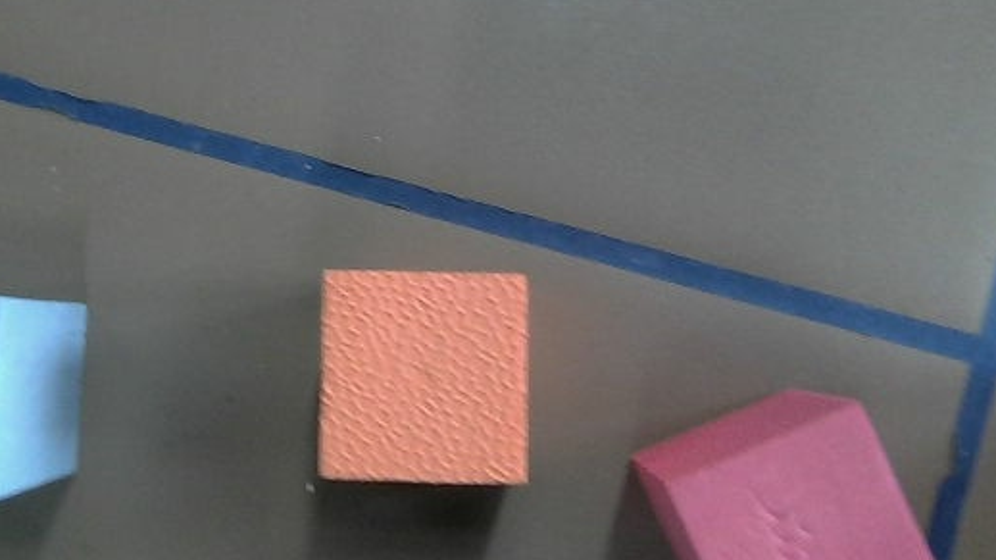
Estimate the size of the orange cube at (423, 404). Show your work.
True size ≈ 6.0 cm
Endpoints: (422, 481), (425, 272)
Apparent size = √((425 − 422)² + (481 − 272)²) = 209 px
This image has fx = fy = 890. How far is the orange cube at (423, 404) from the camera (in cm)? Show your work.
Distance = focal length × true size / apparent size = 890 × 6.0 / 209 = 25.6 cm
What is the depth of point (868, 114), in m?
0.309
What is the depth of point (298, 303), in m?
0.320
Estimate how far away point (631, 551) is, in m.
0.309
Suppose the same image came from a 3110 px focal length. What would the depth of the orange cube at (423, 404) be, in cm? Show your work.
Distance = focal length × true size / apparent size = 3110 × 6.0 / 209 = 89.3 cm
